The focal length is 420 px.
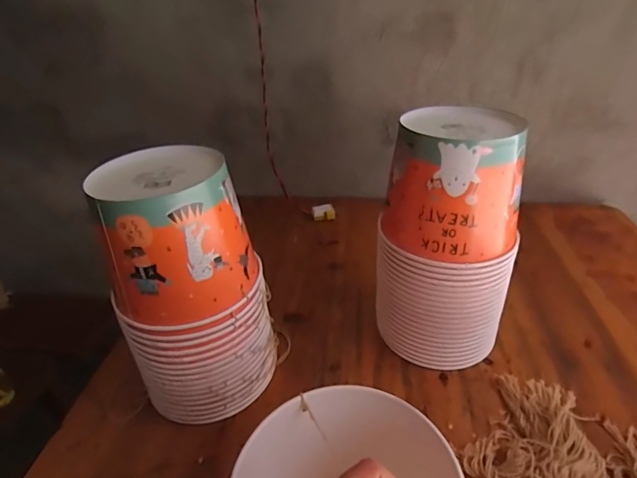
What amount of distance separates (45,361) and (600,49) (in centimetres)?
122.5

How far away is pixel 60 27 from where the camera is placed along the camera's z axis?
2.878 ft

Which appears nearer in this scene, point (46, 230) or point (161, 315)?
point (161, 315)

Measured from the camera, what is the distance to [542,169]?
2.759 feet

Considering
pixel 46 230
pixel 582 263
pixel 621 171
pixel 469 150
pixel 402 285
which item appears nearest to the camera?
pixel 469 150

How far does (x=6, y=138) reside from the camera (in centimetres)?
99.9

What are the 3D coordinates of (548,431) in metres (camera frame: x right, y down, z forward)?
(0.240, 0.201, 0.435)

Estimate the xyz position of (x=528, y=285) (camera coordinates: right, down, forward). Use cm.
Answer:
(32.9, 7.3, 65.2)

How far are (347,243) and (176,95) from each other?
0.417 meters

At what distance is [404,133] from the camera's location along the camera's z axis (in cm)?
44.4

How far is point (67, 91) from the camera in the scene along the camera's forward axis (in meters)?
0.970

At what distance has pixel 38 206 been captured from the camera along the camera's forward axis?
49.96 inches

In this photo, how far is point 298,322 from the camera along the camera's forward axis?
23.91 inches

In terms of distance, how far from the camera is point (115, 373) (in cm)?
52.2

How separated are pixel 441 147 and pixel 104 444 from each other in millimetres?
469

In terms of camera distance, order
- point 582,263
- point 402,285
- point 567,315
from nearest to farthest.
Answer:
point 402,285 < point 567,315 < point 582,263

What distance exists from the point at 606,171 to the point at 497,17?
0.373 meters

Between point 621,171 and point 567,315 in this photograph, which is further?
point 621,171

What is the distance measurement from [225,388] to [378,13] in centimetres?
66.7

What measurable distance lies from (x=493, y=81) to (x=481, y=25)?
0.333 ft

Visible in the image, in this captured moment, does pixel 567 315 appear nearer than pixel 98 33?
Yes

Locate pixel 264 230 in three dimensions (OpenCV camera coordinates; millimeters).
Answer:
(-107, -16, 818)

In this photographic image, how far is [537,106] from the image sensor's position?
0.789 m
